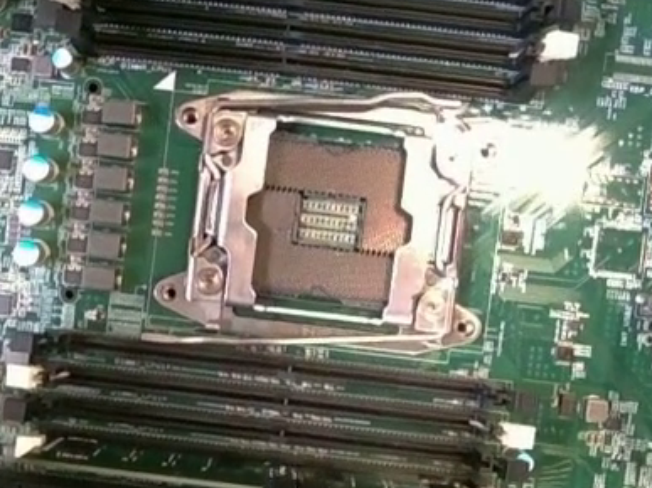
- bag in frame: NO
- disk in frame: NO
